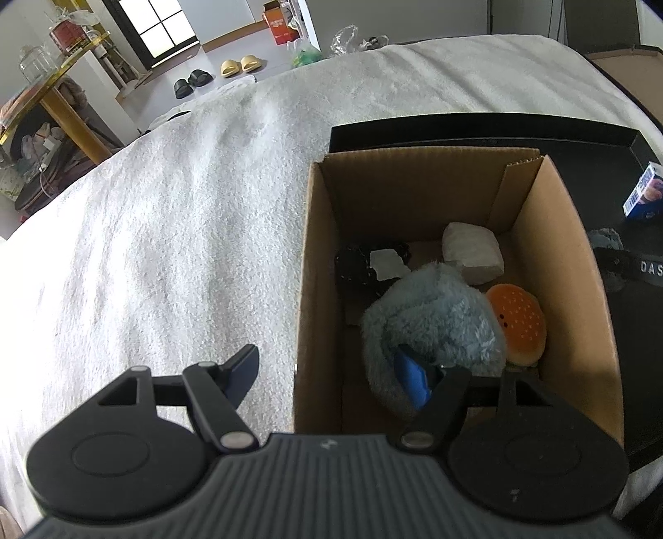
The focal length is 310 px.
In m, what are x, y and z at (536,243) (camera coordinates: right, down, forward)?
(0.137, -0.022, 0.169)

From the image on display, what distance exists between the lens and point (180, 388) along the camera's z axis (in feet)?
0.284

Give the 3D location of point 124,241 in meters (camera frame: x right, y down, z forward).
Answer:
(-0.274, -0.048, 0.347)

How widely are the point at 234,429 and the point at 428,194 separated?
0.174m

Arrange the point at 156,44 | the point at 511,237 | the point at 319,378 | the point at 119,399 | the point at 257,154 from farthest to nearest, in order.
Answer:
the point at 156,44 → the point at 257,154 → the point at 511,237 → the point at 319,378 → the point at 119,399

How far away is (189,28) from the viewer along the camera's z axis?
6.139ft

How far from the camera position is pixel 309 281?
141mm

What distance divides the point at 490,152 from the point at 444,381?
0.137 metres

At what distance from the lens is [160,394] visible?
84 mm

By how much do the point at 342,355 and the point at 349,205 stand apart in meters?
0.098

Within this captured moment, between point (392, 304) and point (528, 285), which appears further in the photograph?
point (528, 285)

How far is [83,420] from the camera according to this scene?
2.05 inches

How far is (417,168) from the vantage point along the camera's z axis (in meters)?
0.170

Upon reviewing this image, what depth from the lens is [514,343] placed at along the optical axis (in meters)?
0.150

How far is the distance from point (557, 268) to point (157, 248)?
1.238 ft

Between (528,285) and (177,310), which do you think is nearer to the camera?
(528,285)

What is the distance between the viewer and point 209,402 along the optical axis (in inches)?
2.91

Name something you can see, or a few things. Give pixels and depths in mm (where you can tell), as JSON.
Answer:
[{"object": "box", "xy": [571, 265], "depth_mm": 128}, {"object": "fluffy pale-blue plush", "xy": [435, 319], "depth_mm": 139}, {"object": "orange burger toy", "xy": [517, 324], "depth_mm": 155}, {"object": "blue-and-white tissue pack", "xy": [646, 194]}]
